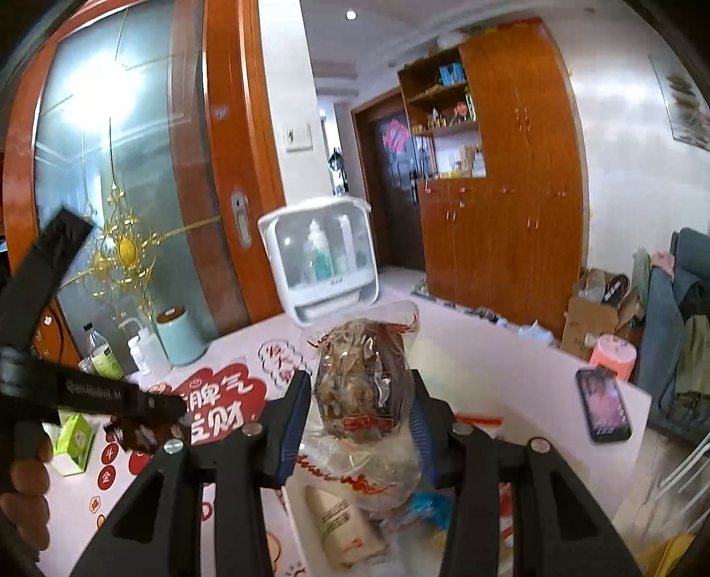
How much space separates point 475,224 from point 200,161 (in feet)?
5.880

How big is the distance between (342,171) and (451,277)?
2141 mm

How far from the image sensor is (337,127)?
9.942ft

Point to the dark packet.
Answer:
[142,435]

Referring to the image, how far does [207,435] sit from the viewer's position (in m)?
0.374

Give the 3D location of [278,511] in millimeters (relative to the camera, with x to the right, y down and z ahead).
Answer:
(-93, 248, 249)

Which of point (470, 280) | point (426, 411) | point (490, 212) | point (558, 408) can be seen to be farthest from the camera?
point (470, 280)

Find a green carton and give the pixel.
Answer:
[76, 444]

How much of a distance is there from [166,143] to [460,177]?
1851 millimetres

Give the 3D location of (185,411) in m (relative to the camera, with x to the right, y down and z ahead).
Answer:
(-0.127, 0.079, 0.163)

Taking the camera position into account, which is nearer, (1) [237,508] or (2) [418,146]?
(1) [237,508]

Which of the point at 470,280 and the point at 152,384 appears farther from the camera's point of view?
the point at 470,280

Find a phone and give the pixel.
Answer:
(604, 411)

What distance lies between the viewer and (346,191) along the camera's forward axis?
3.357 m

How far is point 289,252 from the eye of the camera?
61.7 cm

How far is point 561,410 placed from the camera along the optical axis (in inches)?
11.67

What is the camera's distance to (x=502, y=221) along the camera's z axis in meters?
1.590

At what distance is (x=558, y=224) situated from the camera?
124.6cm

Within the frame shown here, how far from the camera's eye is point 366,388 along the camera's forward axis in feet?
0.330

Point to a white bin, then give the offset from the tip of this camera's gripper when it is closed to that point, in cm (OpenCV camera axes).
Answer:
[319, 260], offset (-9.2, -14.9, 54.3)

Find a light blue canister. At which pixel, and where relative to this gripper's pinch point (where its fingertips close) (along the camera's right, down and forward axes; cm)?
[180,337], offset (-43.8, 4.4, 44.3)

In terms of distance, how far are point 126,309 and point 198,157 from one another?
1.570ft

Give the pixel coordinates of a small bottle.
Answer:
(104, 355)
